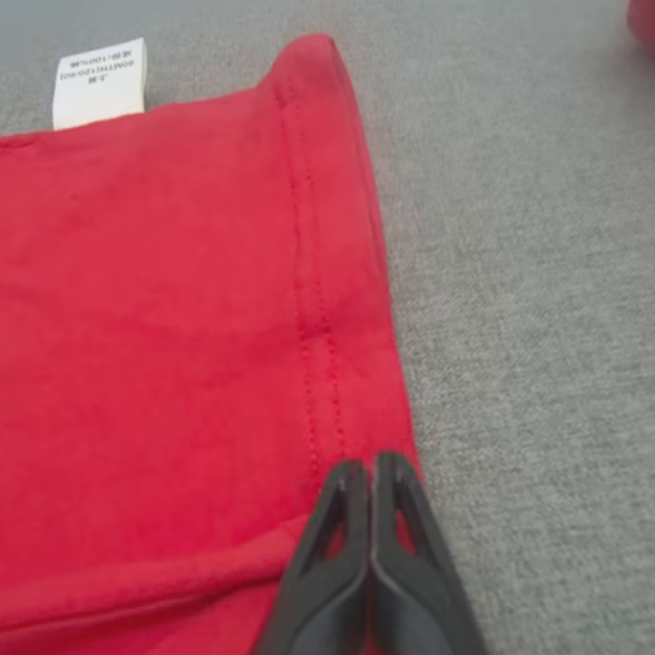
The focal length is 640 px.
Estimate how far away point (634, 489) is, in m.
0.109
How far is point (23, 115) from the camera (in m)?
0.204
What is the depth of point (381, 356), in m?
0.126
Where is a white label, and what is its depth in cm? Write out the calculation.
Pixel: (100, 77)
Opposite edges: (54, 94), (144, 74)
Size in pixels = √((144 - 54)² + (94 - 74)²) = 92 px
True size ≈ 2.8 cm
Depth = focal length · true size / size in pixels = 640 · 2.8 / 92 = 19.5 cm
